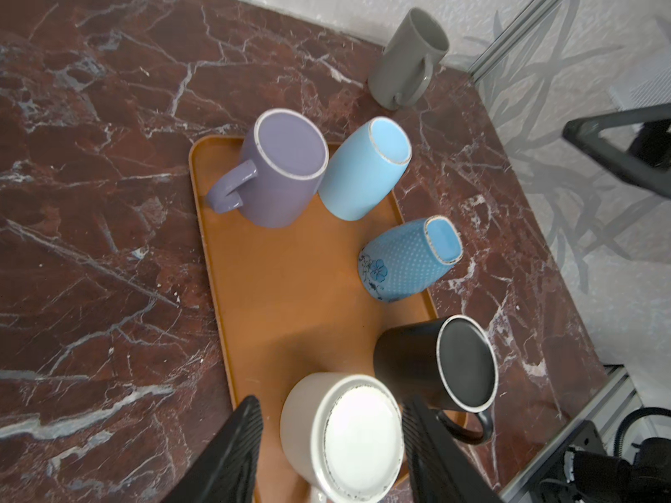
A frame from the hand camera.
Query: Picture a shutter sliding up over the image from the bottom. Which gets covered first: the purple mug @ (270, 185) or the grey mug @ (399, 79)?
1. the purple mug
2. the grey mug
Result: 1.
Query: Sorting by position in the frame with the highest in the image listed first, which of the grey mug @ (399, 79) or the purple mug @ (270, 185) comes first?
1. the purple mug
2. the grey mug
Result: 2.
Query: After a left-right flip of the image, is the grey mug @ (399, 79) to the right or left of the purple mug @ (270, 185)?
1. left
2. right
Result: 1.
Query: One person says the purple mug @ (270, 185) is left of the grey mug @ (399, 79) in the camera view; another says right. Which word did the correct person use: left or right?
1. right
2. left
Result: 2.
